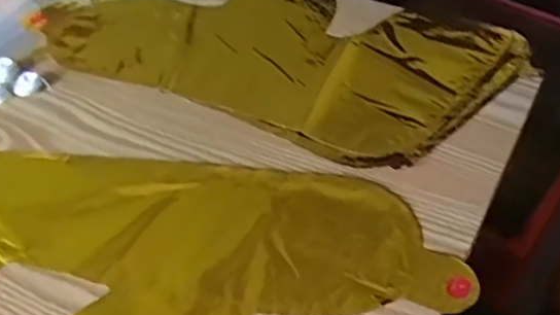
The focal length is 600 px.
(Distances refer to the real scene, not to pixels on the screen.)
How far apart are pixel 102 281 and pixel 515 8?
861 mm

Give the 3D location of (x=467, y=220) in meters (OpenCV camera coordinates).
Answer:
(0.124, 0.042, 0.392)

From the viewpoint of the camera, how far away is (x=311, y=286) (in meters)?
0.371

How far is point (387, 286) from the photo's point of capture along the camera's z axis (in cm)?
36.5

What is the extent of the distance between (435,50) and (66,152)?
311mm

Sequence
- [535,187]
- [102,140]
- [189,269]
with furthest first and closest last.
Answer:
1. [535,187]
2. [102,140]
3. [189,269]

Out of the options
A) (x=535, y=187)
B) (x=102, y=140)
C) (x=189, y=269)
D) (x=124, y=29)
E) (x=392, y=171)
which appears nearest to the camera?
(x=189, y=269)

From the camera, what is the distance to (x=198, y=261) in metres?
0.386

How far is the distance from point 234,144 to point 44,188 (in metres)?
0.138

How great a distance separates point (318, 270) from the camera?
0.377 meters

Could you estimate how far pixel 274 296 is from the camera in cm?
36.7

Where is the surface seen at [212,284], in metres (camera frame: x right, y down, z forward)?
(-0.041, 0.078, 0.376)

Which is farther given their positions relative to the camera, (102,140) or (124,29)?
(124,29)

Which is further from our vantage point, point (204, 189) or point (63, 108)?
point (63, 108)

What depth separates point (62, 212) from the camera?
42.7 centimetres

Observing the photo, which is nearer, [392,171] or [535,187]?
[392,171]

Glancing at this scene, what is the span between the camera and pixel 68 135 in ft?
1.586

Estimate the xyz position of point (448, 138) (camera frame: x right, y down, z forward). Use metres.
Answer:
(0.125, -0.014, 0.440)

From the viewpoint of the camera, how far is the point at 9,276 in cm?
39.8

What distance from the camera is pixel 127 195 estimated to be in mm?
431

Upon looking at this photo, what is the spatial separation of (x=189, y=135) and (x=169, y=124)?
2.3 cm

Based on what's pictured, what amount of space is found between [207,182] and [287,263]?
3.53 inches

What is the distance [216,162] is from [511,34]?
11.53 inches
